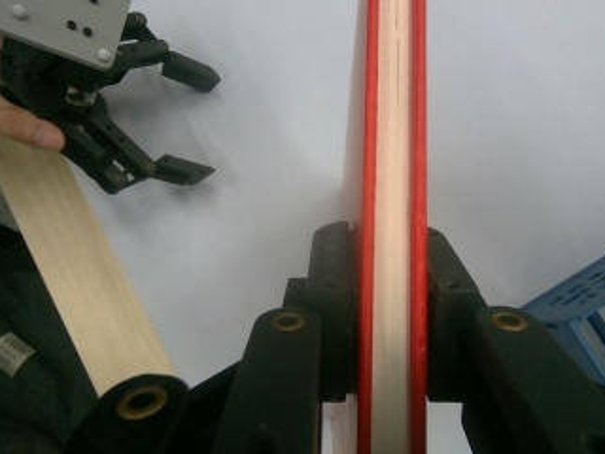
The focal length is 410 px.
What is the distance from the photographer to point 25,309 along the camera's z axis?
1.457 feet

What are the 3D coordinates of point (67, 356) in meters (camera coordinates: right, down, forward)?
(-0.229, 0.127, 0.419)

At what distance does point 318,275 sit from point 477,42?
1.121 feet

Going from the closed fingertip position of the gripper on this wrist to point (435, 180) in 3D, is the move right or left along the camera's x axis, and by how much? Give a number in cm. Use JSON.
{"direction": "right", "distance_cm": 8.8}

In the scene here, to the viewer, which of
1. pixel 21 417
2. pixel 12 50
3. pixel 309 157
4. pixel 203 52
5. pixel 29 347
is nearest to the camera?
pixel 12 50

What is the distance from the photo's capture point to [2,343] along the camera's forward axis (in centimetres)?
41.0

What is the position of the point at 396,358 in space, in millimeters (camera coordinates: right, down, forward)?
(17, 24, 74)

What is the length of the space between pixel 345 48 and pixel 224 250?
198 mm

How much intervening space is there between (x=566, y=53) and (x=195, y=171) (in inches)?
12.78

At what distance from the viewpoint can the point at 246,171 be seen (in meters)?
0.333

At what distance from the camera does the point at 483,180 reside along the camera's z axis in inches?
12.52

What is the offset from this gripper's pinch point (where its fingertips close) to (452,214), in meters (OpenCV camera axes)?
(0.100, -0.018, 0.203)

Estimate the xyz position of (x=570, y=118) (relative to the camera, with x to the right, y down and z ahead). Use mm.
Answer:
(223, -91, 324)

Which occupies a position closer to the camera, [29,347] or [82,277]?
[82,277]

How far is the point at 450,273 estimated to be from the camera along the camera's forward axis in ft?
0.268

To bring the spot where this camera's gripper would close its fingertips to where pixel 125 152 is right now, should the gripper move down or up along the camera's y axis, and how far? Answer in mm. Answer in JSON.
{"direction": "up", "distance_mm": 57}

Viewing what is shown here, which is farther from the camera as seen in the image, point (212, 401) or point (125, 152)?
point (125, 152)

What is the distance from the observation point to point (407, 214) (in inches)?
3.11

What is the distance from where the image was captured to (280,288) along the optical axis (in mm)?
313

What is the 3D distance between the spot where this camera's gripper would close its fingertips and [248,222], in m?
0.222

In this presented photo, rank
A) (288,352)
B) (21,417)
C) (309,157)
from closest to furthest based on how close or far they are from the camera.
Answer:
(288,352) → (309,157) → (21,417)

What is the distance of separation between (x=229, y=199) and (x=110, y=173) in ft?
0.288

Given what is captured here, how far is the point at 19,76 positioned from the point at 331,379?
256 mm

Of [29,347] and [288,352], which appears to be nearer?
[288,352]

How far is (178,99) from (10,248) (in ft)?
1.162

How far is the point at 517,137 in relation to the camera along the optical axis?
12.72 inches

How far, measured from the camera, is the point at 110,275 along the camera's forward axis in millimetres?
345
